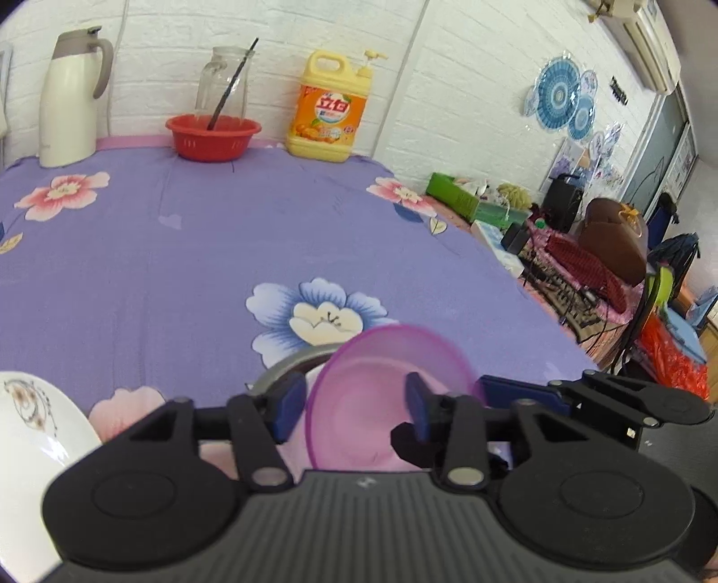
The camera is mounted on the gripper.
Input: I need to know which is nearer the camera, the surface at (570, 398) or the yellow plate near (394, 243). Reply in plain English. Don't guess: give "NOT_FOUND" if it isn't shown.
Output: NOT_FOUND
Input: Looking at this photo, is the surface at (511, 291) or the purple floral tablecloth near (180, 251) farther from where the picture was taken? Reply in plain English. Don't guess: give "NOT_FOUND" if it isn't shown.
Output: Comparing the surface at (511, 291) with the purple floral tablecloth near (180, 251), the object at greater depth is the surface at (511, 291).
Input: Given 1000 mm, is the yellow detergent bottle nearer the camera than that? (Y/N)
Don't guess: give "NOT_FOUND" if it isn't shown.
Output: Y
